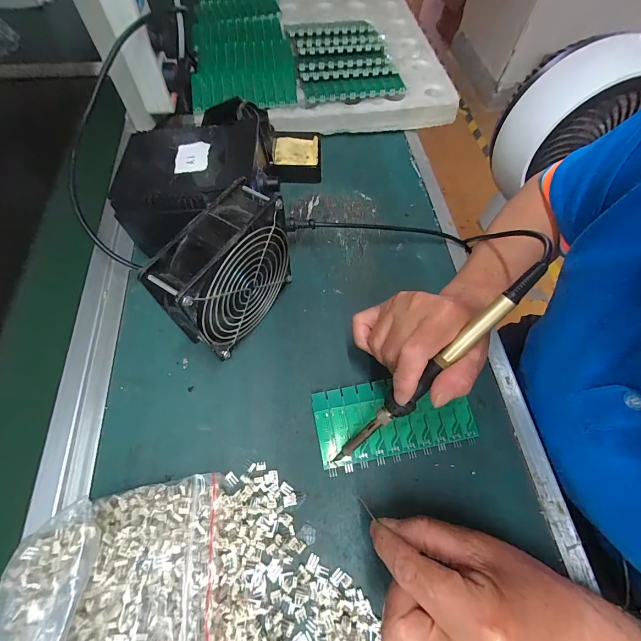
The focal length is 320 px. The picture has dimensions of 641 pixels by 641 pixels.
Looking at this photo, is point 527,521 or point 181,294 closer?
point 181,294

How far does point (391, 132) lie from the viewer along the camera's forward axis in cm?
46.9

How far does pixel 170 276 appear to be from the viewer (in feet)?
0.770

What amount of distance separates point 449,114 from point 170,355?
49.3 centimetres

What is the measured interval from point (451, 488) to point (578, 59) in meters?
0.606

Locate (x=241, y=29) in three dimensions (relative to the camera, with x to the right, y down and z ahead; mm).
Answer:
(-127, -463, 511)

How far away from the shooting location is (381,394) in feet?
0.951

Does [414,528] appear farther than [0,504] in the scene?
No

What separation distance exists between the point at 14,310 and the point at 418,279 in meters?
0.477

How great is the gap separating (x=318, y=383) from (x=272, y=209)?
161 millimetres

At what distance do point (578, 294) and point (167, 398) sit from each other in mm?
368

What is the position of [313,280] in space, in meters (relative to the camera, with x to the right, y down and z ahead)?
(-0.008, -0.045, 0.360)

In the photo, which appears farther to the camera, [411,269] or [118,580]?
[411,269]

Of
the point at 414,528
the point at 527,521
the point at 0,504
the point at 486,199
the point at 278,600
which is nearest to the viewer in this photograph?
the point at 414,528

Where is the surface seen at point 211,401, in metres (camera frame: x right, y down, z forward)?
(-0.101, 0.075, 0.299)

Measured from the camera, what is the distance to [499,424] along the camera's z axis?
294 mm

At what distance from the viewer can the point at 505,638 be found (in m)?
0.148

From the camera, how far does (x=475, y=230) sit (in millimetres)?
1474

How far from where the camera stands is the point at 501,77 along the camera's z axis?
68.32 inches

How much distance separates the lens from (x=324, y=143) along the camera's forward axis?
0.461m

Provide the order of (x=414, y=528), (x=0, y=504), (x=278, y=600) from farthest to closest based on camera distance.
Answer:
1. (x=0, y=504)
2. (x=278, y=600)
3. (x=414, y=528)

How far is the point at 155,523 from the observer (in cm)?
22.9

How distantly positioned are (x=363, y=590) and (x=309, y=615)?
0.136 ft
